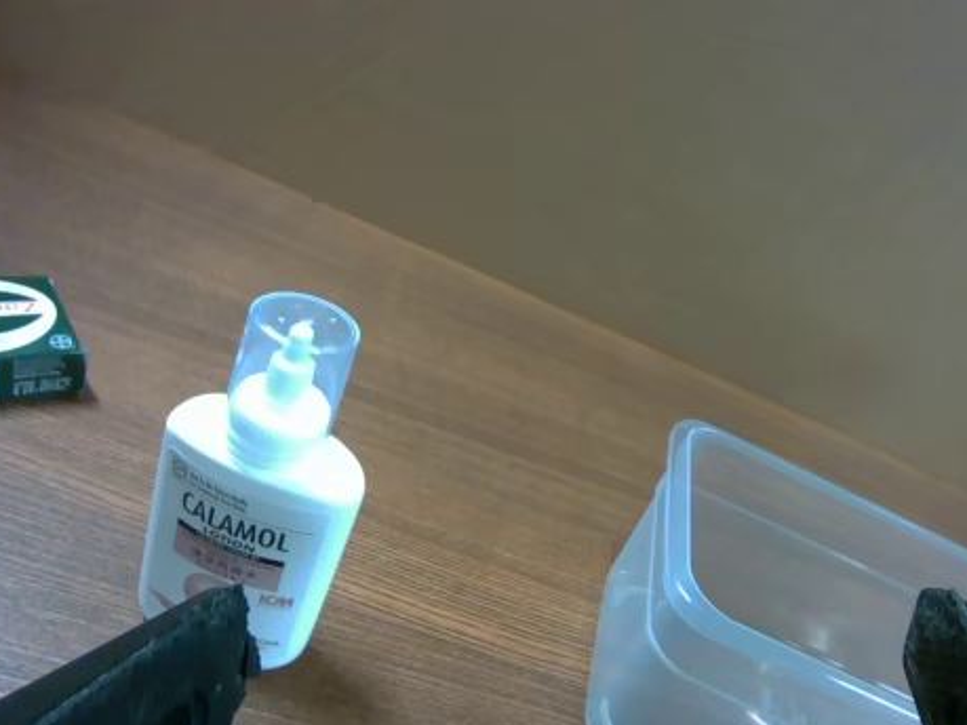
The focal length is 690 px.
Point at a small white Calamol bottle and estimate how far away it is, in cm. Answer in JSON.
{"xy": [260, 481], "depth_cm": 19.4}
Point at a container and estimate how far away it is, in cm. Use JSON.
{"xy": [772, 572], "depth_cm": 36.6}
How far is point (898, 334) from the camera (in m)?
0.627
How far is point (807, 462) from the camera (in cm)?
58.8
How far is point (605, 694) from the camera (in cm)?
27.6
